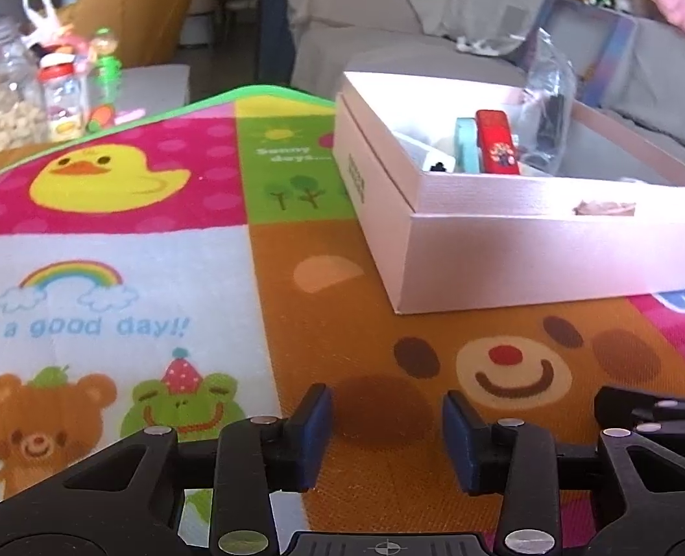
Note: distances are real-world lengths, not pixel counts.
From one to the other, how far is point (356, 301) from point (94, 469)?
0.162 metres

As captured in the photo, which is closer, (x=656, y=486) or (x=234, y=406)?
(x=656, y=486)

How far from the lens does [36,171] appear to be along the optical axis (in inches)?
12.71

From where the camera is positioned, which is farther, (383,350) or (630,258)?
(630,258)

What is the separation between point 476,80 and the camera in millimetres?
1114

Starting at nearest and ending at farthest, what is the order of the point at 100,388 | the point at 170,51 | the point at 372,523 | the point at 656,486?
the point at 656,486, the point at 372,523, the point at 100,388, the point at 170,51

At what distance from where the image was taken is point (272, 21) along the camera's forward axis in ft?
6.535

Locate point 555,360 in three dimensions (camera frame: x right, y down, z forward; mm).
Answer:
(94, 37, 198)

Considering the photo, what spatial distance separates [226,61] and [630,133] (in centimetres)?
327.0

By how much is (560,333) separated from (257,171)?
0.235 m

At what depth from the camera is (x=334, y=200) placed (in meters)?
0.312

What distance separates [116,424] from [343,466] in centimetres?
8.3

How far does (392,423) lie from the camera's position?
0.169m

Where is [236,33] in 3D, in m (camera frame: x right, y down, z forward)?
(-0.917, -2.029, 3.620)

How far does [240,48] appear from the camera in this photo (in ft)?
10.893

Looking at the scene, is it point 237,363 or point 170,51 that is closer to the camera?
point 237,363

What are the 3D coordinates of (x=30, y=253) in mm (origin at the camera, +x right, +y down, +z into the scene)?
(-179, -14, 235)

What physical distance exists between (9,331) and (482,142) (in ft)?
0.965

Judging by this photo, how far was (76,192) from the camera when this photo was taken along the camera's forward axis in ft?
0.986

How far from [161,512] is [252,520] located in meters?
0.019

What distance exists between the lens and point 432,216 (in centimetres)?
19.2

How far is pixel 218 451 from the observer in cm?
8.7

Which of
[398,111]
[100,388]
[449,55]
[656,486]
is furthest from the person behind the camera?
[449,55]
